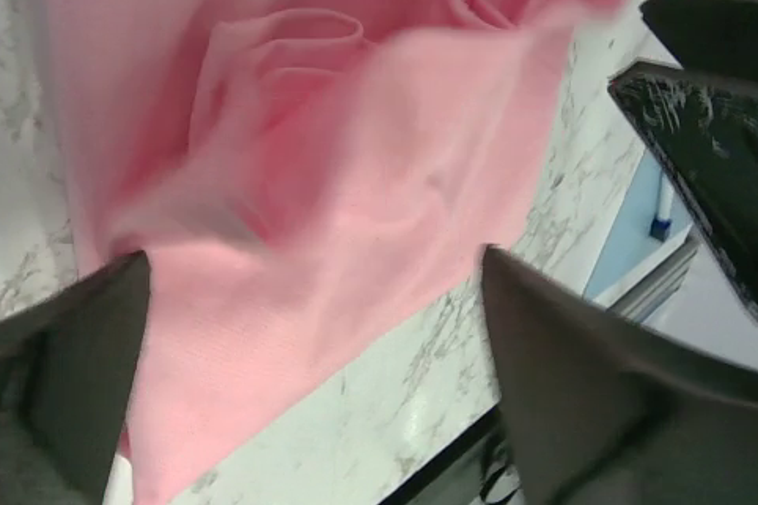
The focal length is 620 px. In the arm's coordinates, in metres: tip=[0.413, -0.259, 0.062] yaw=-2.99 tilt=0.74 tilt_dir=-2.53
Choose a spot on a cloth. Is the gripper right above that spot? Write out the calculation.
Cloth: pixel (315, 3)
Going straight down, the gripper lands at: (250, 211)
Error right in the image ≈ 0.034 m
Error up in the image ≈ 0.045 m
Image right, in the arm's axes = (cos(yaw), sin(yaw)) = (cos(-2.99), sin(-2.99)) = (-0.989, -0.151)
Image up, in the arm's axes = (-sin(yaw), cos(yaw)) = (0.151, -0.989)
Move = error right × image right + error up × image up = 0.034 × (-0.989, -0.151) + 0.045 × (0.151, -0.989) = (-0.027, -0.050) m
Goal = tip + move = (0.413, -0.259) + (-0.027, -0.050) = (0.386, -0.309) m
Length of the move = √((-0.027)² + (-0.050)²) = 0.057 m
Lined up (within 0.02 m)? 0.057 ≥ 0.02, so no
